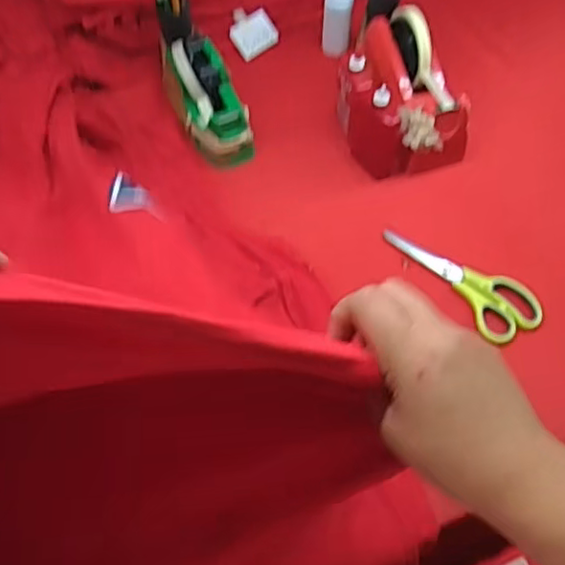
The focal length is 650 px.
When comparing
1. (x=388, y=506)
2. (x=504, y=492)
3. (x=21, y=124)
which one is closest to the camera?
(x=504, y=492)

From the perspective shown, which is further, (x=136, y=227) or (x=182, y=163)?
(x=182, y=163)

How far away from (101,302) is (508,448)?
0.705 ft

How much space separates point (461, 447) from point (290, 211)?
1.553 ft

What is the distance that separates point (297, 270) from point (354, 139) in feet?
0.618

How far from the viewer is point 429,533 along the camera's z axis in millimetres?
573

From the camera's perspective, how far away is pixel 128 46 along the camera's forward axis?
83.8 cm

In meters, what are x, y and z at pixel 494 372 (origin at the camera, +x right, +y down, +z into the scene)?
(0.115, 0.049, 0.350)

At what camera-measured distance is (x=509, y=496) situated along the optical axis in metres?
0.328

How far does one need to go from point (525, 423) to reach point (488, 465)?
0.030m

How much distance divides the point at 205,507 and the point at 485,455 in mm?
196

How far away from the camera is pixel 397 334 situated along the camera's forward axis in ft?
1.145

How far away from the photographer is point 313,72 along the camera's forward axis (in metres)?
0.877

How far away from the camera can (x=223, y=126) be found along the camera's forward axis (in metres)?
0.749

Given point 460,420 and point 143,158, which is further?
point 143,158

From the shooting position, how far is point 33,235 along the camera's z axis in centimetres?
62.4

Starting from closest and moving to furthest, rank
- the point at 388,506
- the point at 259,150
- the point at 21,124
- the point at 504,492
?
the point at 504,492 < the point at 388,506 < the point at 21,124 < the point at 259,150

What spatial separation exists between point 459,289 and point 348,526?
0.908 feet

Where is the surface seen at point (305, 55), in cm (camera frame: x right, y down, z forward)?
(3.1, -30.8, 88.7)

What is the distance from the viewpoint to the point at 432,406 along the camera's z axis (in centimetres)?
33.7

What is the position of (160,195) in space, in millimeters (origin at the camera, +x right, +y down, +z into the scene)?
(-140, -100, 755)

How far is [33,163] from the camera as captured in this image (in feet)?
2.367

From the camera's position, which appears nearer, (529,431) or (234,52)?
(529,431)
